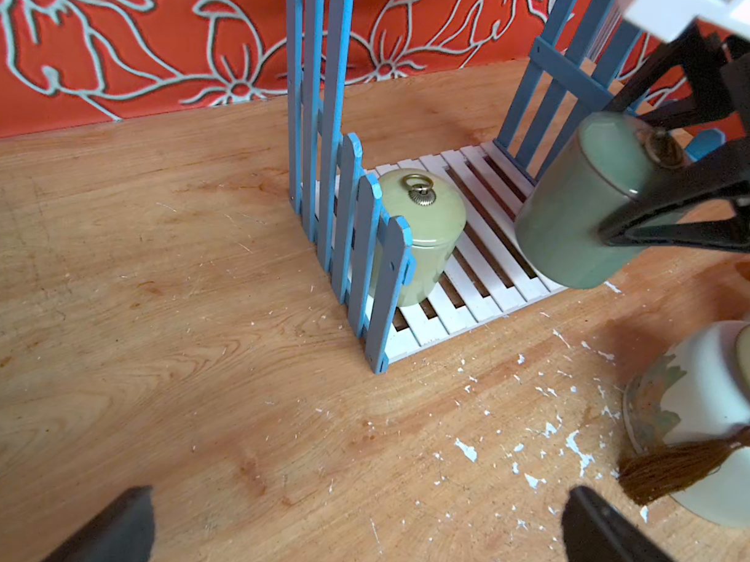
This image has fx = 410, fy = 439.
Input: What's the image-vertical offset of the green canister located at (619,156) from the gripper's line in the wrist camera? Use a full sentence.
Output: The up/down move of the end effector in its own frame that lines it up with the green canister located at (619,156) is 3.2 centimeters up.
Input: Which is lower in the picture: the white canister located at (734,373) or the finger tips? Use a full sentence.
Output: In the picture, the finger tips appear lower than the white canister located at (734,373).
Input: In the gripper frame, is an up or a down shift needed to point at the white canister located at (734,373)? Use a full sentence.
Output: In the tool frame, pointing straight at the white canister located at (734,373) requires the gripper to move down.
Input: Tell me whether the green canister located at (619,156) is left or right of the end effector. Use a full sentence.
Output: The green canister located at (619,156) lies to the gripper's right.
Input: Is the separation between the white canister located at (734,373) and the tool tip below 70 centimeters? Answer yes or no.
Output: yes
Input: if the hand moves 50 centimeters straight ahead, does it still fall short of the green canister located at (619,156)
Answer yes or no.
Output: no
